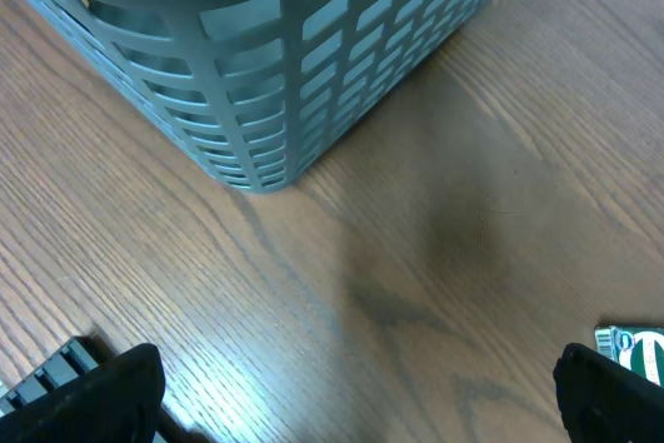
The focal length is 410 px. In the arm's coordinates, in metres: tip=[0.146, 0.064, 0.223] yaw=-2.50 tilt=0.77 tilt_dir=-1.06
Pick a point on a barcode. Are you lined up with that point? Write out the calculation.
Barcode: at (605, 332)
Going straight down, the gripper lands at: (315, 359)
Gap right in the picture ≈ 0.241 m
Gap up in the picture ≈ 0.022 m
Picture right, in the arm's axes = (cos(yaw), sin(yaw)) = (cos(-2.50), sin(-2.50)) = (-0.801, -0.598)
Picture up, in the arm's axes = (-sin(yaw), cos(yaw)) = (0.598, -0.801)
Move = gap right × picture right + gap up × picture up = 0.241 × (-0.801, -0.598) + 0.022 × (0.598, -0.801) = (-0.180, -0.162) m
Goal = tip + move = (0.146, 0.064) + (-0.180, -0.162) = (-0.034, -0.098) m
Distance to move = √((-0.180)² + (-0.162)²) = 0.242 m
Lined up (within 0.02 m)? 0.242 ≥ 0.02, so no
